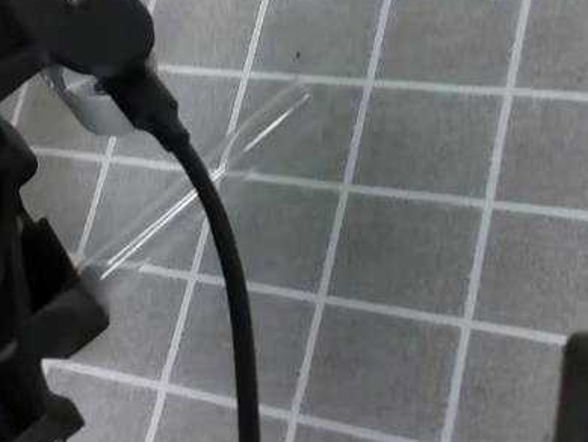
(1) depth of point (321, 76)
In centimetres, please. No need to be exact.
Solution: About 32 cm.
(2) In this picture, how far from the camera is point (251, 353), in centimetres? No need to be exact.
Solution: About 30 cm.
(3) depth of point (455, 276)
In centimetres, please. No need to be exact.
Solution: About 29 cm.
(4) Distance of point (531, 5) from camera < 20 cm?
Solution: No.
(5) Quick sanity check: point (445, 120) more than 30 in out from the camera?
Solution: No.
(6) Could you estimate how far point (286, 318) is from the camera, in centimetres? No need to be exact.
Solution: About 30 cm.
